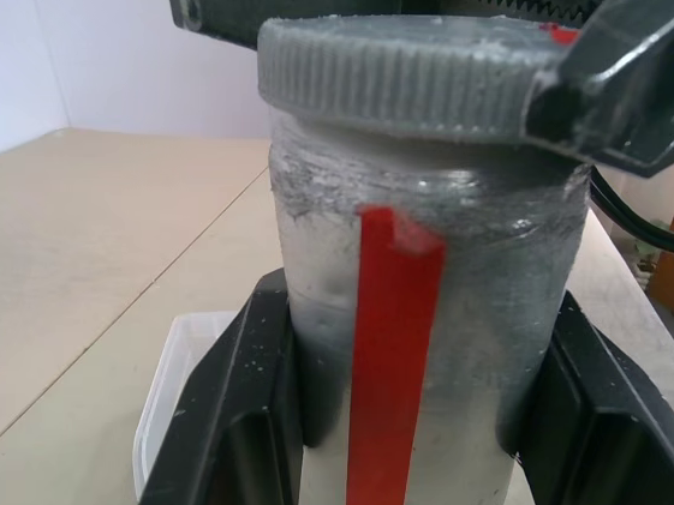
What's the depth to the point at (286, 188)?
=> It's about 6.1 cm away.
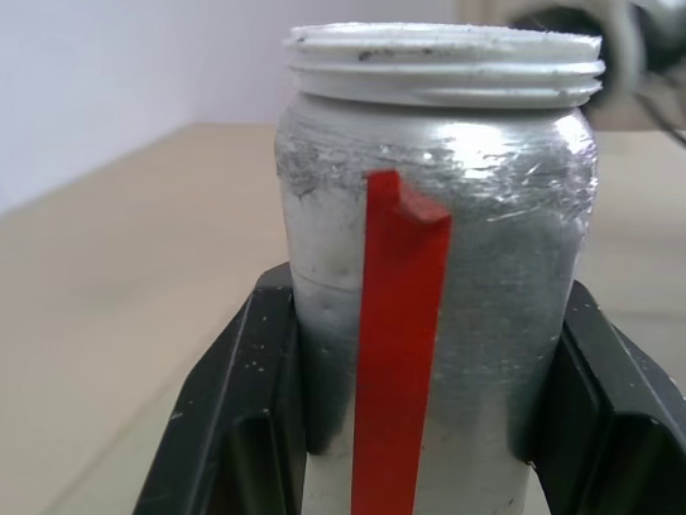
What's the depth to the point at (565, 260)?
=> It's about 6.2 cm away.
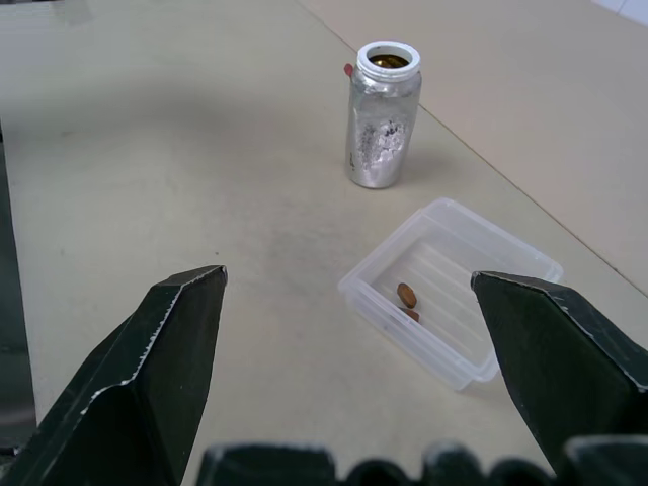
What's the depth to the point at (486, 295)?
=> It's about 9.7 cm away.
